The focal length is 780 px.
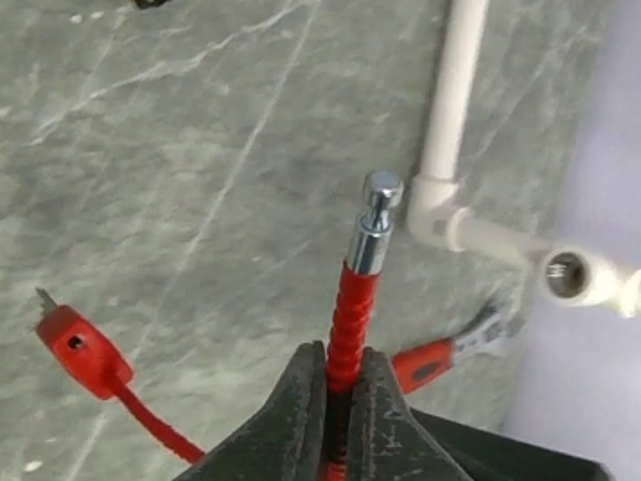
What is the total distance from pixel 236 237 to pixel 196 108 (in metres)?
0.08

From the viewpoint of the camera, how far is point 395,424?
3.95 inches

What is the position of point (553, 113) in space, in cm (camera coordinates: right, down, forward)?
(22.0, -11.8, 71.7)

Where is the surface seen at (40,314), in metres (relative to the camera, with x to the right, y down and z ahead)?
(-0.139, 0.037, 0.396)

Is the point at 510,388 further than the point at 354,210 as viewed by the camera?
Yes

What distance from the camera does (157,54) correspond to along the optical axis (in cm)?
40.8

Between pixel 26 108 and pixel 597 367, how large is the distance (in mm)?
623

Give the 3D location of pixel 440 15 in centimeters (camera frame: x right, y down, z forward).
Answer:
(8.8, -16.2, 56.1)

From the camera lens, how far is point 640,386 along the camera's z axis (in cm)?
75.1

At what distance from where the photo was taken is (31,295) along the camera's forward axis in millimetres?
391

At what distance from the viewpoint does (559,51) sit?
2.281 feet

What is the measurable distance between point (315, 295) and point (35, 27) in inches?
10.00

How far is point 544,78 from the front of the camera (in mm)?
690

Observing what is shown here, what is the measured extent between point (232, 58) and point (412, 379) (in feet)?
1.00

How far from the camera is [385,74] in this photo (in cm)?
53.5

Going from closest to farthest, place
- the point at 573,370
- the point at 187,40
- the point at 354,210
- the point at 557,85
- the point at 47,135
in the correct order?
the point at 47,135
the point at 187,40
the point at 354,210
the point at 557,85
the point at 573,370

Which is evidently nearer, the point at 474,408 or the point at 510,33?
the point at 510,33

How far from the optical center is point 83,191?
397 mm

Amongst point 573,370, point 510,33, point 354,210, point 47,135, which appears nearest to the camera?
point 47,135

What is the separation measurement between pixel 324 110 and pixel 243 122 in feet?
0.21

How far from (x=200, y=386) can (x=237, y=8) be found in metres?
0.23

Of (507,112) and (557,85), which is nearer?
(507,112)

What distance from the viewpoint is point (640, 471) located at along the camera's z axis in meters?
0.75
